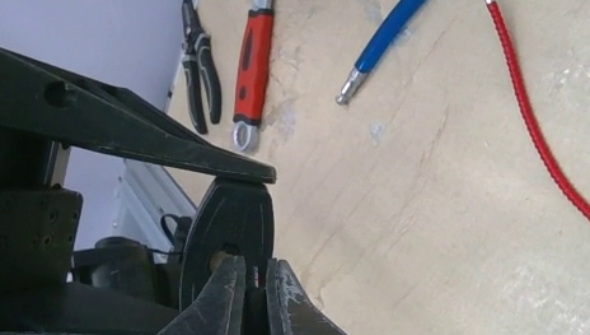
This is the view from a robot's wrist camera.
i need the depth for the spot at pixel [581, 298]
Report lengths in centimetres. I'd estimate 29.0 centimetres.
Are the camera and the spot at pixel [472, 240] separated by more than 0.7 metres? No
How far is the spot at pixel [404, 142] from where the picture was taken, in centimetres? Close to 38.7 centimetres.
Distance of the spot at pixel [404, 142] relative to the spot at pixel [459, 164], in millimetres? Straight line: 47 millimetres.
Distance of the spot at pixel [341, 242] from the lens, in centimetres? 43.0 centimetres.
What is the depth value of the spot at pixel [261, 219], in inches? 7.3 inches or so.
